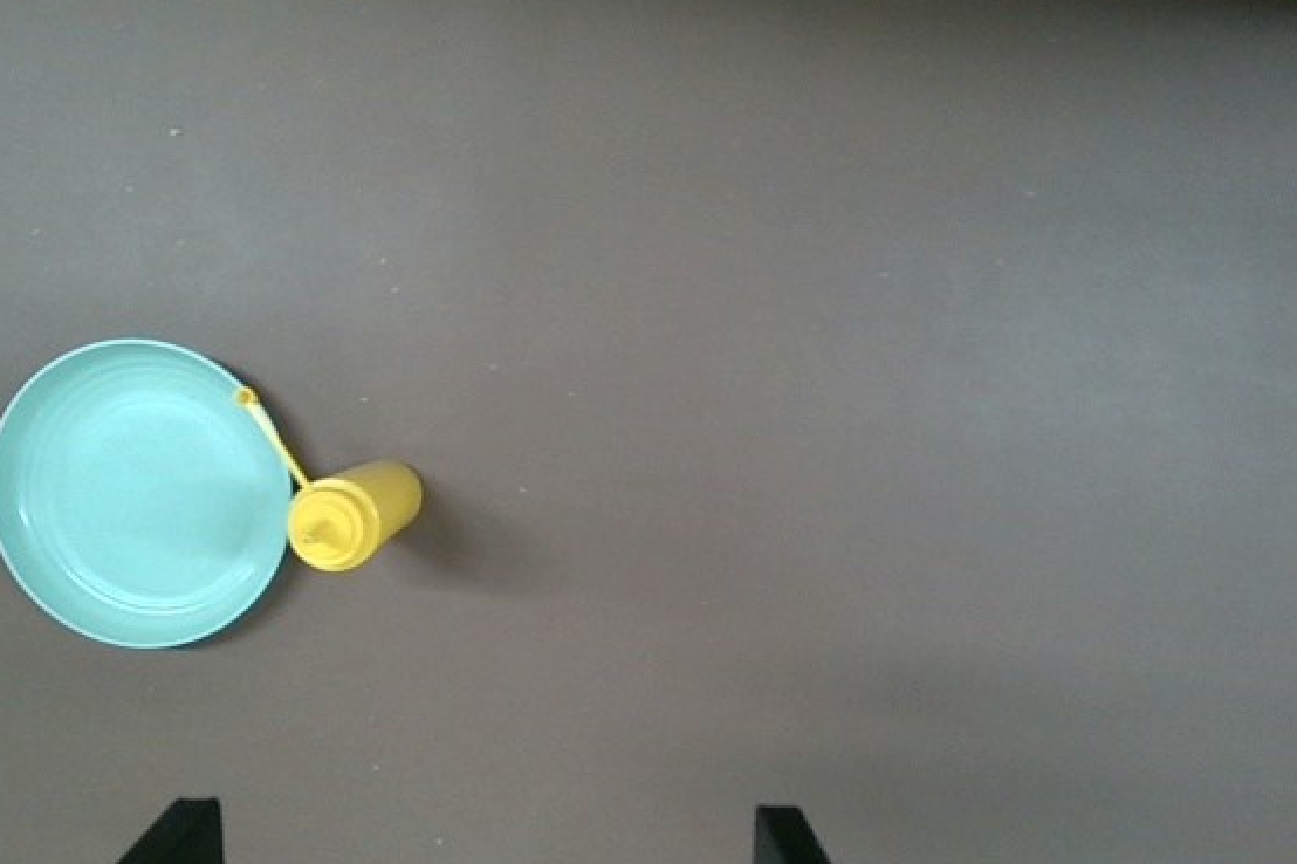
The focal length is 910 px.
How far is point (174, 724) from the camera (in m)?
0.62
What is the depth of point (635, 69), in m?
0.57
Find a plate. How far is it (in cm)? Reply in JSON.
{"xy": [136, 485], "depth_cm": 59.1}
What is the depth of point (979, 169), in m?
0.57
